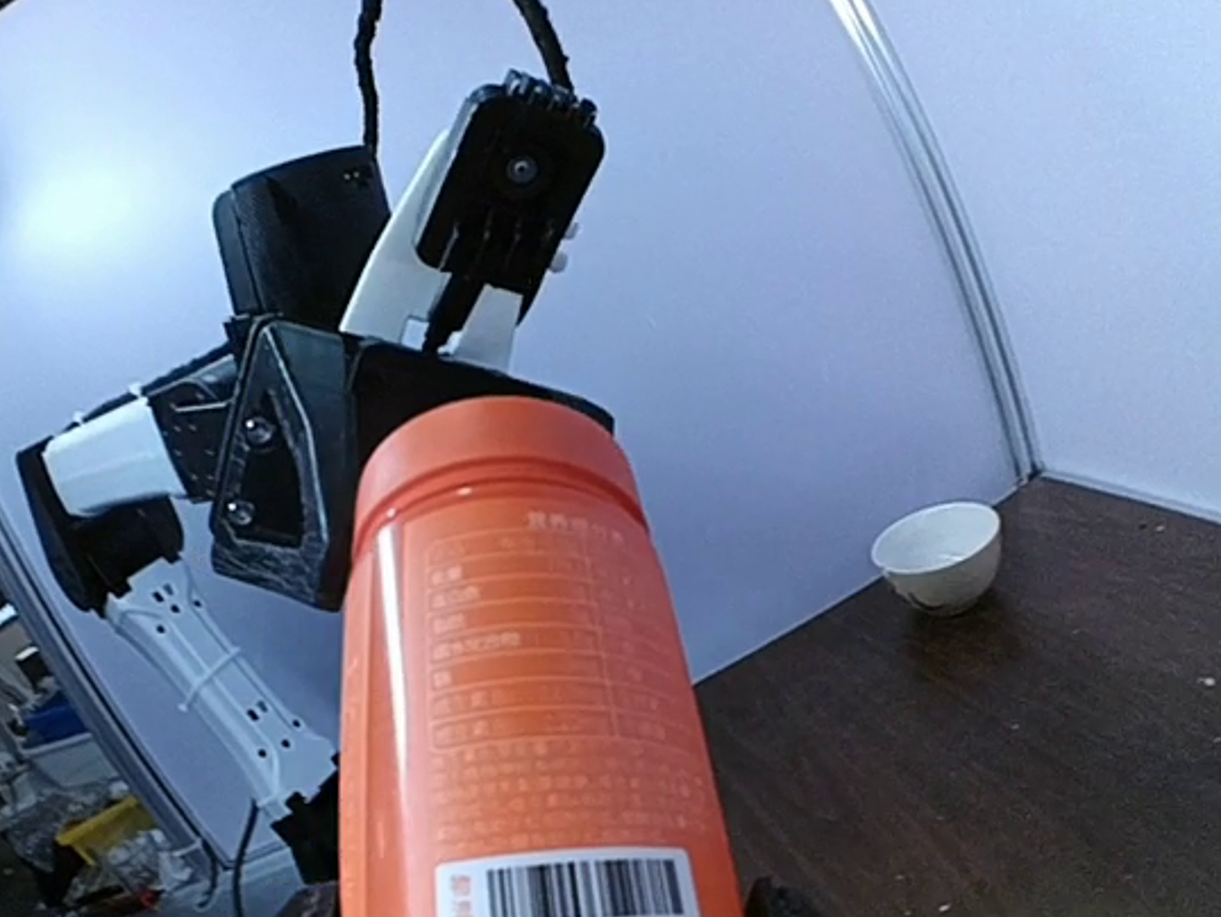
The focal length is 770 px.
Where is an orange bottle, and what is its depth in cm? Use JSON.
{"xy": [541, 895], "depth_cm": 7.5}
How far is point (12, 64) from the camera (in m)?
0.547
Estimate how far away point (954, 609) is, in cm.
58.0
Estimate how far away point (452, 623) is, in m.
0.096
